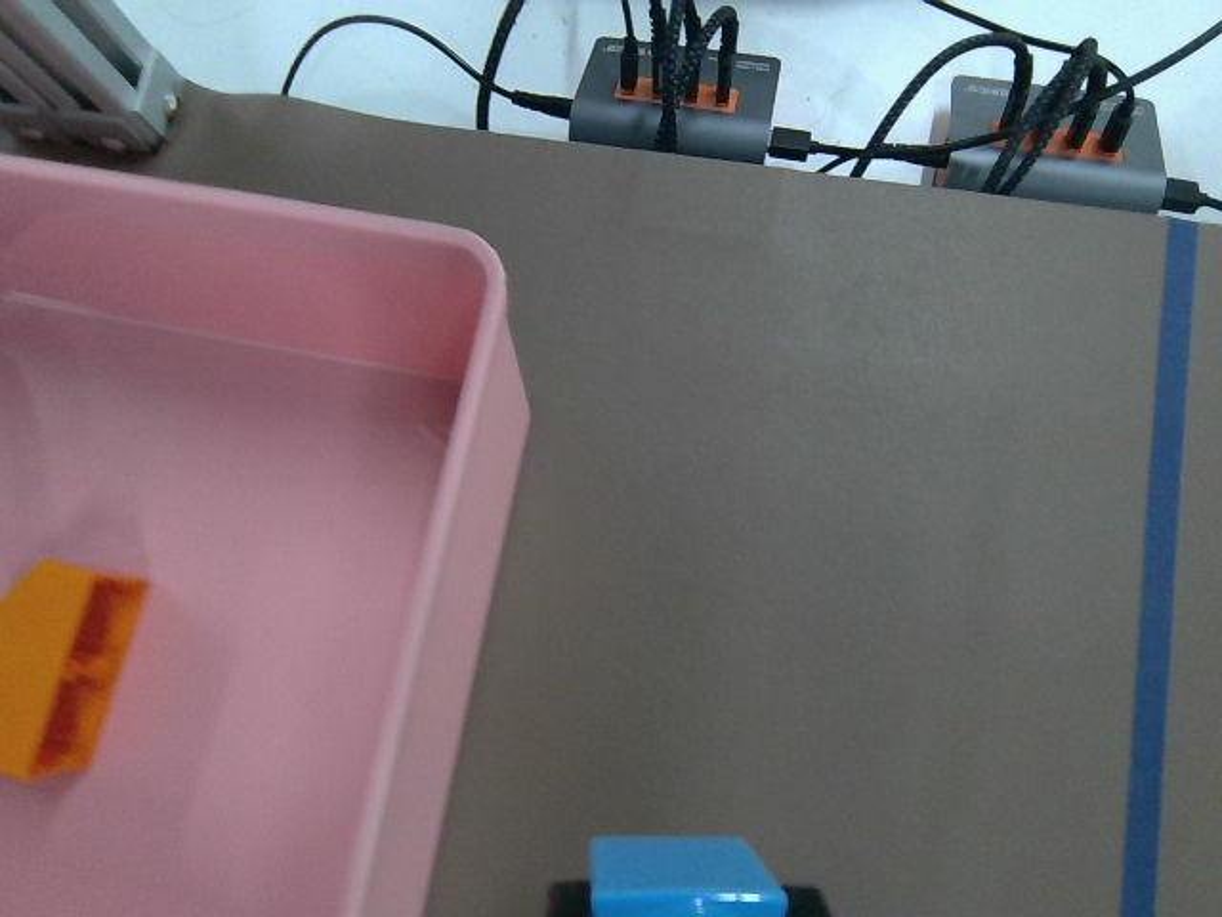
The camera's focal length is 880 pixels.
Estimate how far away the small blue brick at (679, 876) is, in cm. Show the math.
True size ≈ 3.0 cm
Edge pixels: (590, 876), (772, 876)
Size in pixels = 772 - 590 = 182 px
Distance = focal length * true size / size in pixels = 880 * 3.0 / 182 = 14.5 cm
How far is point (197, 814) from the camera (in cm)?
28.5
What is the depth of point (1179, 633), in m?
0.279
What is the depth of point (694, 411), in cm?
30.5
